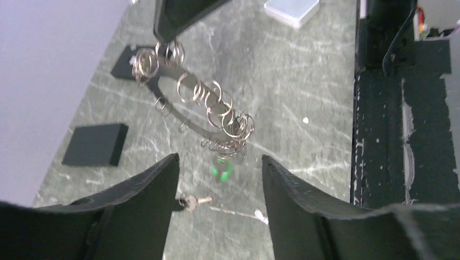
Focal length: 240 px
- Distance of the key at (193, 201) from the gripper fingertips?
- Looks like 29.5 centimetres.
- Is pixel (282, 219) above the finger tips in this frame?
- No.
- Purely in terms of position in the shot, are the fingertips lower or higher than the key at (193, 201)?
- In the shot, the fingertips appear higher than the key at (193, 201).
